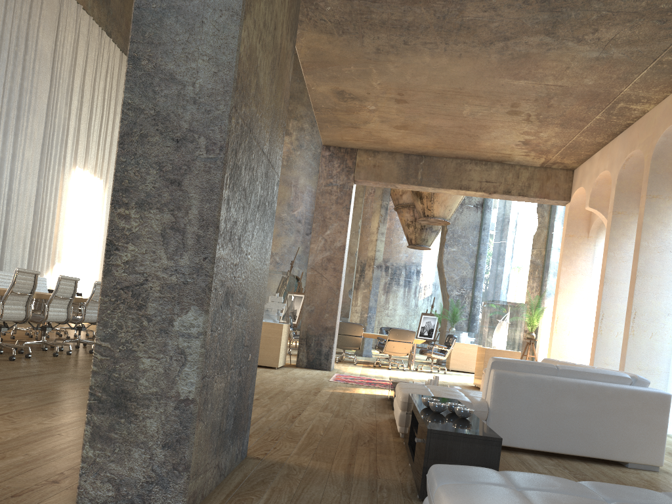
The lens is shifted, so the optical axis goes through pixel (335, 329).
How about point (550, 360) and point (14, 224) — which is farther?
point (14, 224)

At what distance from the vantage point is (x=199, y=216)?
7.40 feet

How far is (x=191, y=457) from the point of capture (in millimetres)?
2267

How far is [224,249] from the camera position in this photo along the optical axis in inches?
93.6

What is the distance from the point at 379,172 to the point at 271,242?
275 inches

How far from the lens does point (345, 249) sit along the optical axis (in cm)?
993

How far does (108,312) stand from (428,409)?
81.4 inches

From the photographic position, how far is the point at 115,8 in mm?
18104

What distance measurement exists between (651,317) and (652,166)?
178cm

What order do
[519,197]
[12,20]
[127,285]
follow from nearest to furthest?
1. [127,285]
2. [519,197]
3. [12,20]

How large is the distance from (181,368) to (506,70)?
5.72m

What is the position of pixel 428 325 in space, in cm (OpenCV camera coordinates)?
(308, -14, 1916)

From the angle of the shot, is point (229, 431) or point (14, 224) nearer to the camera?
point (229, 431)

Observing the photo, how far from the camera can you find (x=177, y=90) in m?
2.26

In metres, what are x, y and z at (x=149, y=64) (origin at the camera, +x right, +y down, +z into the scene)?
(-0.73, -1.04, 2.27)

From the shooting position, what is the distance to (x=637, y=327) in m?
6.84

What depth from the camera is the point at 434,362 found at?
1765cm

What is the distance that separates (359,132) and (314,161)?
15854 millimetres

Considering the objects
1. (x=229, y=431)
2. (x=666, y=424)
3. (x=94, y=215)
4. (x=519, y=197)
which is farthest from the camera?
(x=94, y=215)

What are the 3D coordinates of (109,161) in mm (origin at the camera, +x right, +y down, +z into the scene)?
(-7248, -5393, 18489)

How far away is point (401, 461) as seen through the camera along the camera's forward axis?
12.2ft

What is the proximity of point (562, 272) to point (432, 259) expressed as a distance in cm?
1417

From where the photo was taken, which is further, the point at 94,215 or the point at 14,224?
the point at 94,215
